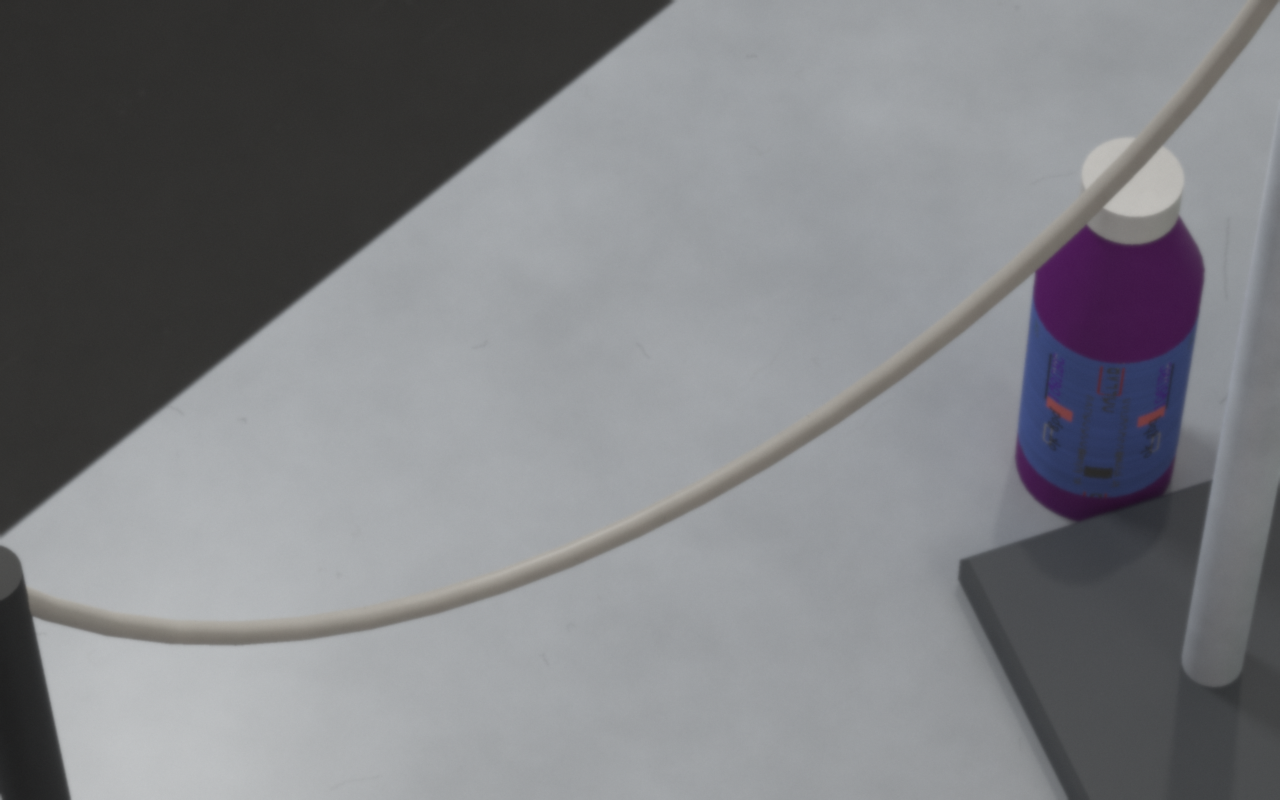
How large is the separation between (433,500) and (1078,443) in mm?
206

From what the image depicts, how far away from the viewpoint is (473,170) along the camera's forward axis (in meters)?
1.478

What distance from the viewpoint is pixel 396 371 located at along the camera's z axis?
1.428 metres

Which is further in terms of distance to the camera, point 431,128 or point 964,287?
point 431,128

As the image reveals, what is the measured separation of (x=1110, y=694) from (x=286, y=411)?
0.931ft

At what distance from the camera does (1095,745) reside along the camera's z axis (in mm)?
1326

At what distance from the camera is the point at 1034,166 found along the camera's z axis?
58.18 inches

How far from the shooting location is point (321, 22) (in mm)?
2620

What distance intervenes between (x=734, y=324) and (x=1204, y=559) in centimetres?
21.2

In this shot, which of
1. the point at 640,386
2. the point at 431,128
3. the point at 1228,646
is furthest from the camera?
the point at 431,128

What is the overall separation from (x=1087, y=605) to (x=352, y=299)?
0.878 feet

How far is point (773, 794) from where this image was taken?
1.333 metres

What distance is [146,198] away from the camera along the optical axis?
8.336ft

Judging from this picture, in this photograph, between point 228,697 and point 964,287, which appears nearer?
point 228,697

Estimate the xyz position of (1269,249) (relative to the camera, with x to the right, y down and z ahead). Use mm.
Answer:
(167, -40, 1168)

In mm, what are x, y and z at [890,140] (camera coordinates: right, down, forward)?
(85, -88, 1485)

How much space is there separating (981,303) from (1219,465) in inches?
5.67

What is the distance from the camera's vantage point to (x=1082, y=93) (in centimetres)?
149.6

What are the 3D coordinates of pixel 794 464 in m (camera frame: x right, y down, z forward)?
(0.049, 0.021, 1.406)

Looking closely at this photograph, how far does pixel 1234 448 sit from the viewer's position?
124.1 cm

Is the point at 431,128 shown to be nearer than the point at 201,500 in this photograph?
No

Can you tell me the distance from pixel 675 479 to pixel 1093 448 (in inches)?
5.38

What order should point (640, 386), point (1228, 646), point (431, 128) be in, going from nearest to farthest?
point (1228, 646) → point (640, 386) → point (431, 128)
